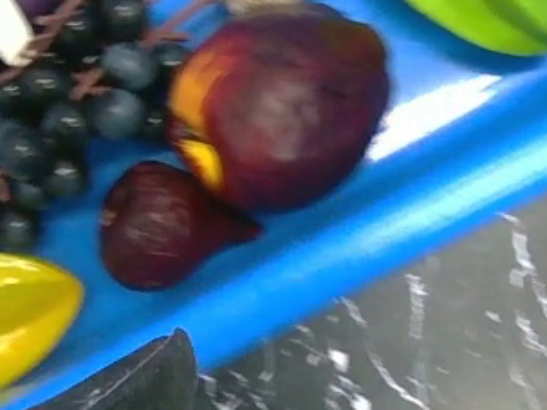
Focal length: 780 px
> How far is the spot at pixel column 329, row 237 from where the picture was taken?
approx. 21.3 cm
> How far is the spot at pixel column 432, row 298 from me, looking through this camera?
approx. 33.1 cm
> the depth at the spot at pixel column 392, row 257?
approx. 21.0 cm
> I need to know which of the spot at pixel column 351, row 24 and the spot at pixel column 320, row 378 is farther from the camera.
the spot at pixel column 320, row 378
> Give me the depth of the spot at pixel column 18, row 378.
approx. 31.7 cm
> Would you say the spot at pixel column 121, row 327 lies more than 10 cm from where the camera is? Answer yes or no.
yes
